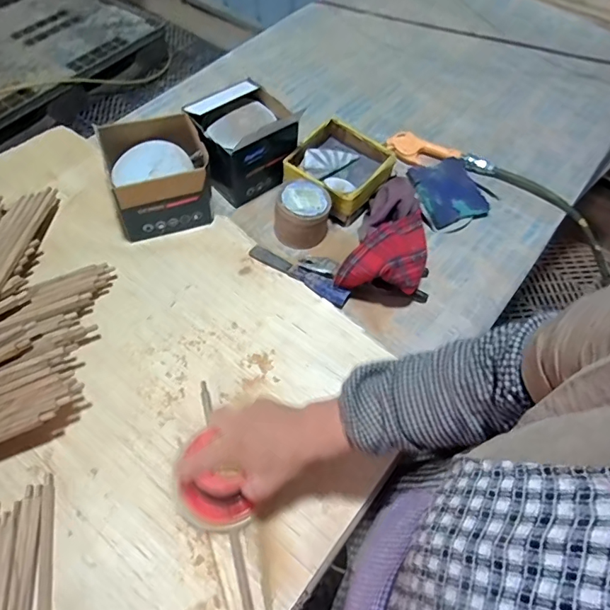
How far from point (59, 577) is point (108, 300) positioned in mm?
333

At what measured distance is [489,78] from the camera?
89.7 centimetres

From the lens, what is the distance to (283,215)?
655 mm

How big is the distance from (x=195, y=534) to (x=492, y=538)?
1.237ft

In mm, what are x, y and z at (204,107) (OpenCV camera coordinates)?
(-152, -300, 688)

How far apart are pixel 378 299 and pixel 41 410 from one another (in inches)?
17.53

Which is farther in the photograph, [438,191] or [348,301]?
[438,191]

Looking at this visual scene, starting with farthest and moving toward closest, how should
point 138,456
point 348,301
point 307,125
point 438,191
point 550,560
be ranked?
1. point 307,125
2. point 438,191
3. point 348,301
4. point 138,456
5. point 550,560

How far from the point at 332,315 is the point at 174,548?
1.127ft

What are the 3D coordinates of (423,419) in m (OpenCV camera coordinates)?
(0.101, 0.098, 0.385)

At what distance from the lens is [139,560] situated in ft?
1.57

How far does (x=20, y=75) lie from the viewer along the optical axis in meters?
1.70

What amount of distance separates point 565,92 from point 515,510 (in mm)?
952

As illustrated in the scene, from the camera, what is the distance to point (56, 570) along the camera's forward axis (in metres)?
0.47

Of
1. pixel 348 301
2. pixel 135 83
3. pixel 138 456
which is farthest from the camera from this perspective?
pixel 135 83

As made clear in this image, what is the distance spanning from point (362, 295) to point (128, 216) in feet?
1.16

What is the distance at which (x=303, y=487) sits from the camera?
0.52 metres

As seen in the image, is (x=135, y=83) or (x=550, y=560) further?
(x=135, y=83)

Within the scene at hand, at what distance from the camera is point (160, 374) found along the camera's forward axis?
0.58 meters

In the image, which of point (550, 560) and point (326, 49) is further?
point (326, 49)

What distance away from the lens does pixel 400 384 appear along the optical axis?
0.39 meters

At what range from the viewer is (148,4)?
224.9cm

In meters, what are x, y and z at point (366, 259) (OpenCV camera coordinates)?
(0.082, -0.061, 0.607)
